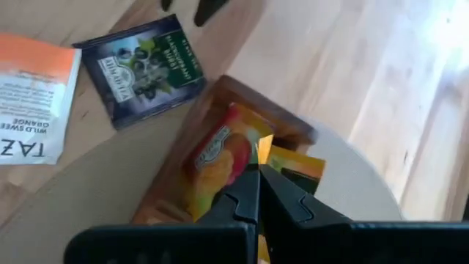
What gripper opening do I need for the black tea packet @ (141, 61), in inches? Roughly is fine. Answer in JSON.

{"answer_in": 3}

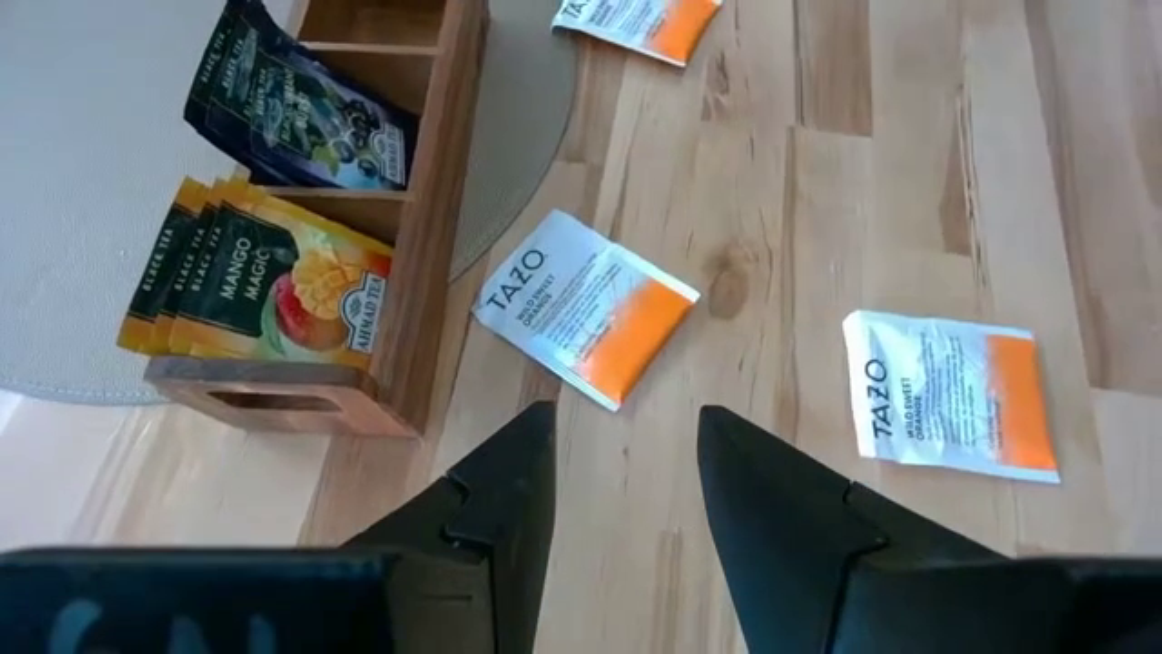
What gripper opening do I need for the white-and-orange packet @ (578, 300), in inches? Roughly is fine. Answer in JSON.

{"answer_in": 3}

